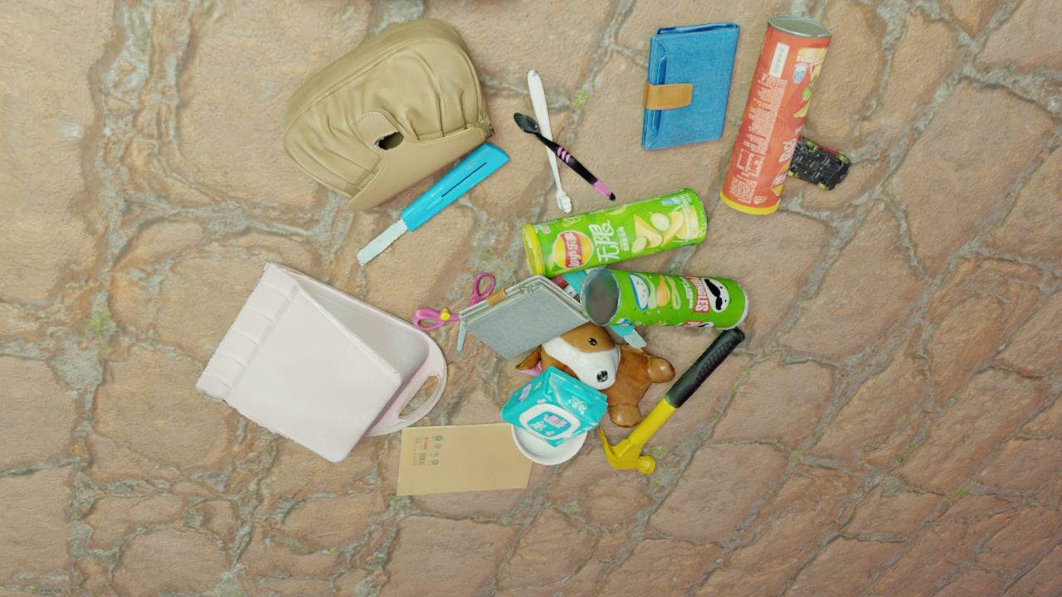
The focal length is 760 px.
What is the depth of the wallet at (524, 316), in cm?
93.6
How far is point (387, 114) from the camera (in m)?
0.710
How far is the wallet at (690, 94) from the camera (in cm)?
84.4
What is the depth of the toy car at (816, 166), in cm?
94.6
